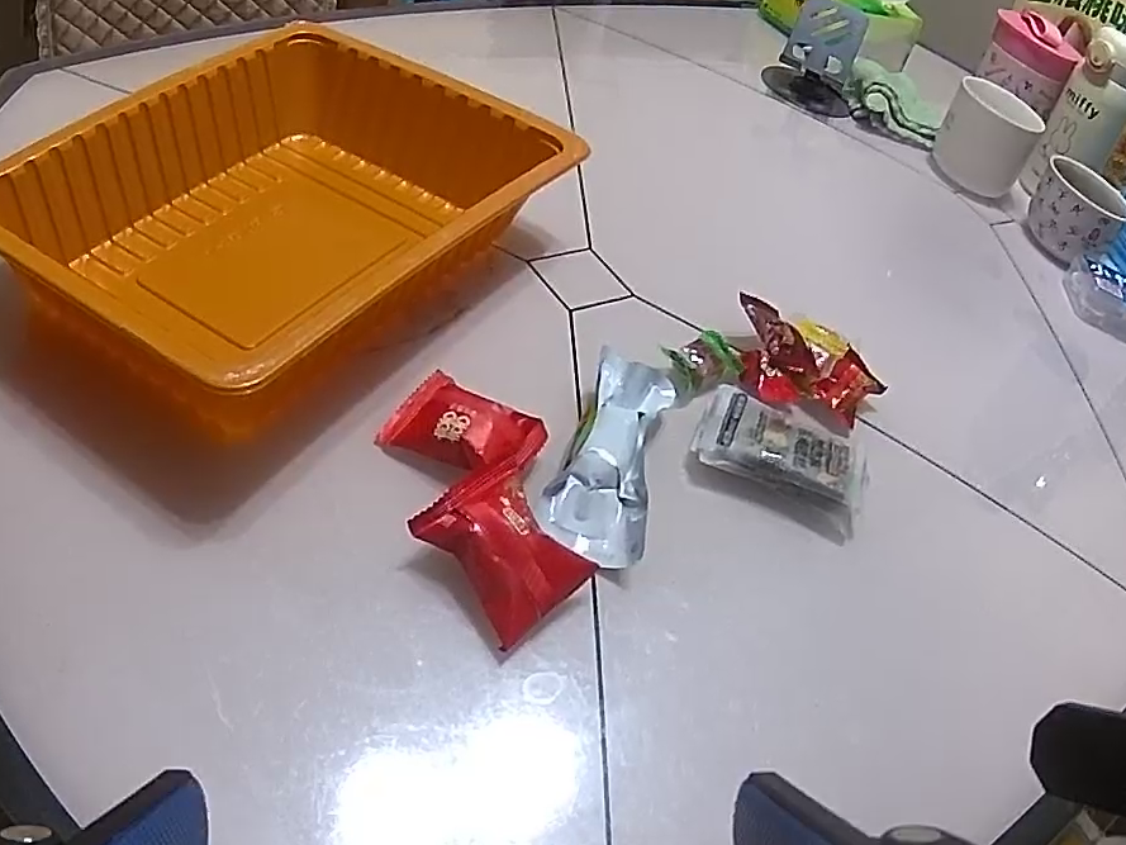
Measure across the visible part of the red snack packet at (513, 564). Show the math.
Physical size ≈ 6.1 cm
Edge pixels: (452, 487), (550, 610)
Size in pixels = √((550 - 452)² + (610 - 487)²) = 157 px
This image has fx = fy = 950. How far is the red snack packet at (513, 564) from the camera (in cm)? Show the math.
Depth = focal length × physical size / size in pixels = 950 × 6.1 / 157 = 36.9 cm
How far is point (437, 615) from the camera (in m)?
0.377
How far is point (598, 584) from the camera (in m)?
0.397
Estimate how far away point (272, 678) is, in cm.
34.8
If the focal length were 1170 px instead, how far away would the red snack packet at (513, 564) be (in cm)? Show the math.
Depth = focal length × physical size / size in pixels = 1170 × 6.1 / 157 = 45.5 cm
